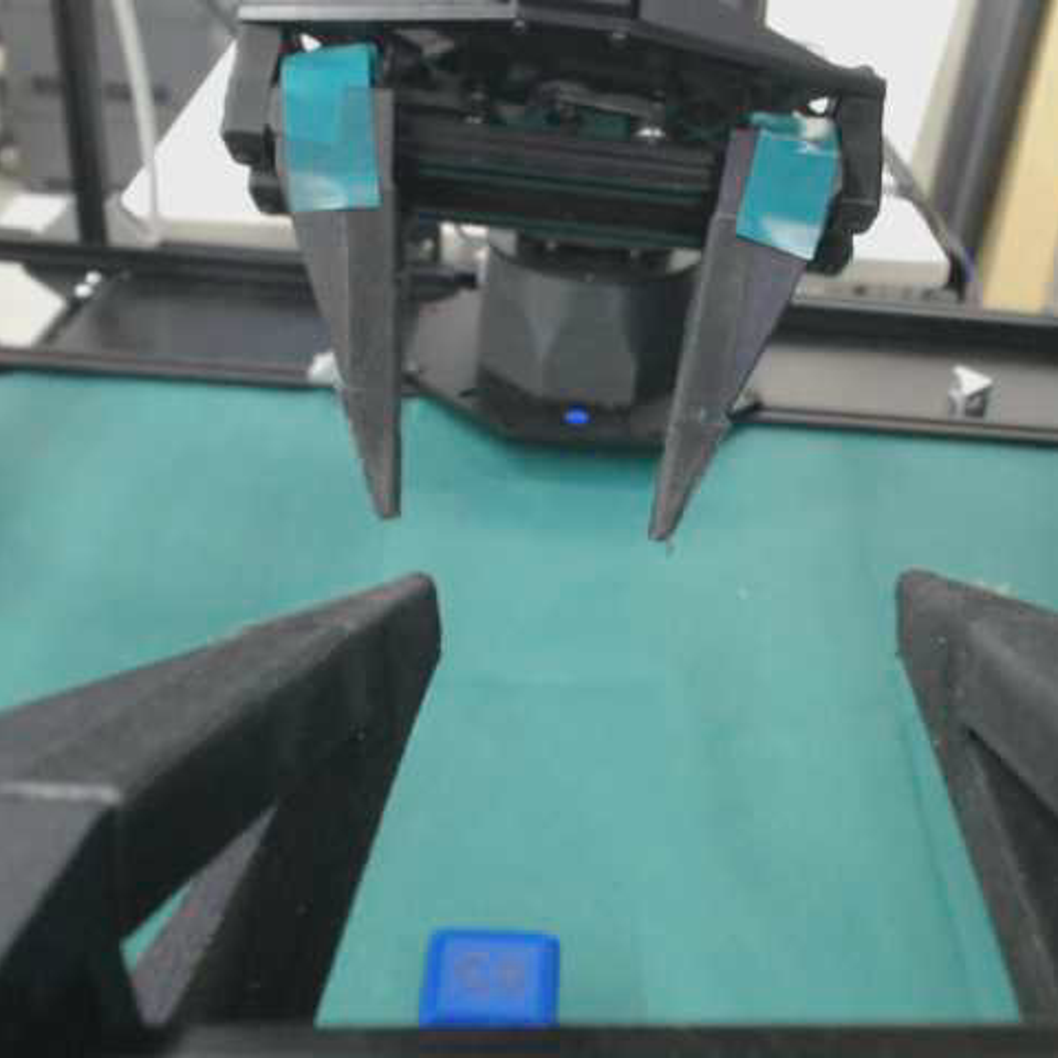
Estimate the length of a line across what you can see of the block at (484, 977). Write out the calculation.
Actual span ≈ 3.9 cm
Opposite edges: (424, 977), (558, 977)
Apparent span = 558 − 424 = 134 px
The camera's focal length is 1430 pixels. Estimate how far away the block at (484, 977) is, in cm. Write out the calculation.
Distance = focal length × actual span / apparent span = 1430 × 3.9 / 134 = 41.6 cm
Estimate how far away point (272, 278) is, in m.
0.851
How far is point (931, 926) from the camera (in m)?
0.516
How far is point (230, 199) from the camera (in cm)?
98.7
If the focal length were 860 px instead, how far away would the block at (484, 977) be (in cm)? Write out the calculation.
Distance = focal length × actual span / apparent span = 860 × 3.9 / 134 = 25.0 cm
